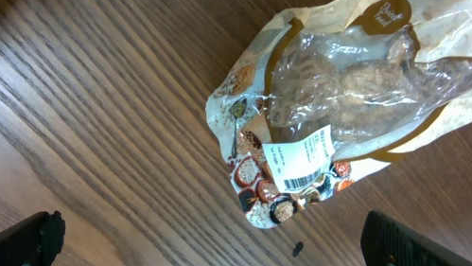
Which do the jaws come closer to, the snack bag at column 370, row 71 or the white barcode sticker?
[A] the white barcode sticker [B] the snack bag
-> A
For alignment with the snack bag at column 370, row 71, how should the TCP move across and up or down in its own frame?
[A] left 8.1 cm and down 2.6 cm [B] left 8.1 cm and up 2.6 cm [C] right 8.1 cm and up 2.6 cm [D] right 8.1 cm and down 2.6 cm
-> C
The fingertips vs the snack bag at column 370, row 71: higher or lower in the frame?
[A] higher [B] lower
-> B
